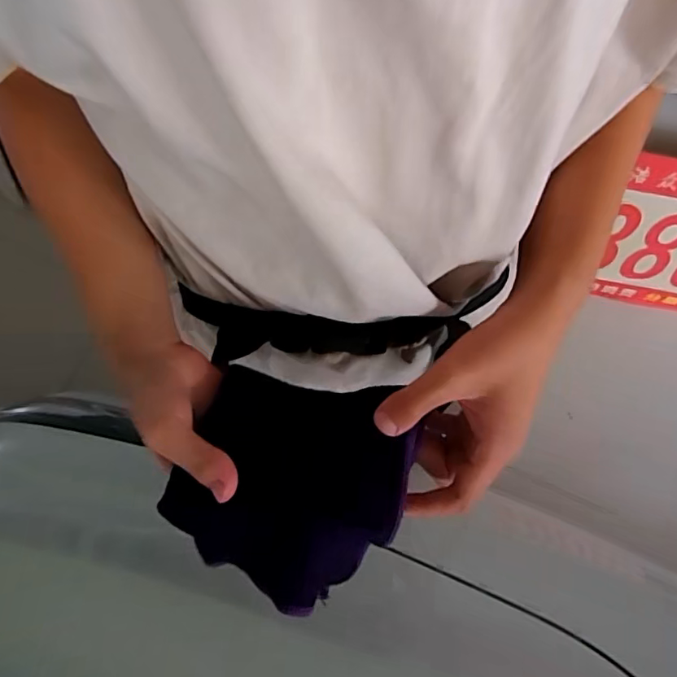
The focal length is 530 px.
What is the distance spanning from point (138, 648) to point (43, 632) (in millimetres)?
247

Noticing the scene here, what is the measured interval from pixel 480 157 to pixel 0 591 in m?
1.295

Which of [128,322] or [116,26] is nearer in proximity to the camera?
[116,26]

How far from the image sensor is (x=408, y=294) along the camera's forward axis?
307mm

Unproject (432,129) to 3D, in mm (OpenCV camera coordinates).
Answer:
(42, -94, 237)

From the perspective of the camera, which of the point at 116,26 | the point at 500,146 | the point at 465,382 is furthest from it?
the point at 465,382

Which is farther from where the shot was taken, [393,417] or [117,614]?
[117,614]

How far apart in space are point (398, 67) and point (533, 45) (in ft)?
0.175

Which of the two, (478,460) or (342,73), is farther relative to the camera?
(478,460)

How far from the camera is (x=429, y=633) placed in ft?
2.150

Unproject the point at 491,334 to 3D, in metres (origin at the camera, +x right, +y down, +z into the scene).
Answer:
(0.092, -0.002, 0.314)

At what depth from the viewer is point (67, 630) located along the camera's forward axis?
1206mm

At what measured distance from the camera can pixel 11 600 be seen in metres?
1.111

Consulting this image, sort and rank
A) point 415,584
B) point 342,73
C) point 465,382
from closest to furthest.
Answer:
point 342,73
point 465,382
point 415,584

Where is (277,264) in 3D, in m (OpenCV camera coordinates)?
(-0.035, -0.043, 0.304)

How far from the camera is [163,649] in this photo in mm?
1349

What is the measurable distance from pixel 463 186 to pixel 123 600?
1.433m

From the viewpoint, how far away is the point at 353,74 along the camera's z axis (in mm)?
215

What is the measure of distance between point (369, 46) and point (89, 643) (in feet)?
4.778

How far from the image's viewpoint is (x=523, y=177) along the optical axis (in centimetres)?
26.5

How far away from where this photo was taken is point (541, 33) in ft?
0.666

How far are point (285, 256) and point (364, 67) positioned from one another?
0.114 metres

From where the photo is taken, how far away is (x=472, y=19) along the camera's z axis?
0.190m
